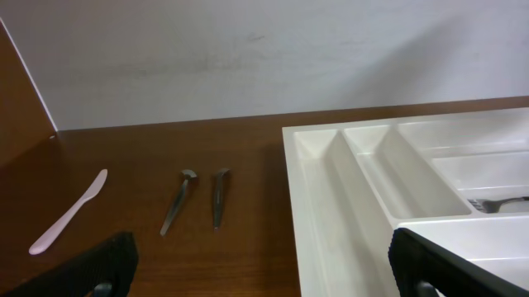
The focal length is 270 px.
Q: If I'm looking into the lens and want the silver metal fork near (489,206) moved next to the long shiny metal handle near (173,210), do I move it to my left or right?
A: right
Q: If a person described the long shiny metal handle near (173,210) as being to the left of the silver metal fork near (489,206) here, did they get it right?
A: yes
